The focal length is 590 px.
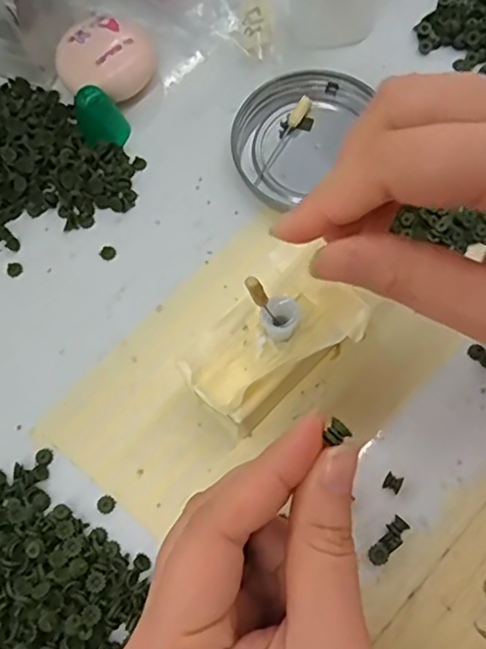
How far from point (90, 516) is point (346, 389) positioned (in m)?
0.120

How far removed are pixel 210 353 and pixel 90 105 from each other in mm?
142

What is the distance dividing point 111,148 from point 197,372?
137mm

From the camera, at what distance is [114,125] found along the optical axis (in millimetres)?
298

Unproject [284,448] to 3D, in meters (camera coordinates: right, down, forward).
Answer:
(0.012, 0.035, 0.164)

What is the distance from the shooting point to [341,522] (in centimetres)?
16.2

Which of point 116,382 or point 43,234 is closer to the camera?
point 116,382

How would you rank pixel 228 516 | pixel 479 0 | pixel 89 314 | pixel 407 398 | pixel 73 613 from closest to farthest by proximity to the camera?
pixel 228 516 < pixel 73 613 < pixel 407 398 < pixel 89 314 < pixel 479 0

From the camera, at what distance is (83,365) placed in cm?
26.7

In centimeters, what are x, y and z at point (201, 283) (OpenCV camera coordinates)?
(-1.9, -1.9, 27.7)

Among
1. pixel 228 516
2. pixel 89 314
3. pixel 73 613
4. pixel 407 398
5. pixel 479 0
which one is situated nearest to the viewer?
pixel 228 516

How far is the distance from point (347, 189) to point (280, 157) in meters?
0.139

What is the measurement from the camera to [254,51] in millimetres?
310

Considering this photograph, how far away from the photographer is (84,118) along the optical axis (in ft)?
0.953

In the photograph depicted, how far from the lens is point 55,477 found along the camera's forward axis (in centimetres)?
24.9

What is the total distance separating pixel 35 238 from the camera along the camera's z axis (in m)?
0.290

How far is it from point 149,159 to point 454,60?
16.8 cm

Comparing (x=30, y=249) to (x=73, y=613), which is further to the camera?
(x=30, y=249)

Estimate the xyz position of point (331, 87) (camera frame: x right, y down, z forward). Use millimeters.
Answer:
(46, -122, 306)

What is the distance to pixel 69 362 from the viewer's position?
0.269m

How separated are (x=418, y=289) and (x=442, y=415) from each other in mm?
94

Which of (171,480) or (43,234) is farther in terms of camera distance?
(43,234)

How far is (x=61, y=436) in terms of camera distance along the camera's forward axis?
10.07 inches
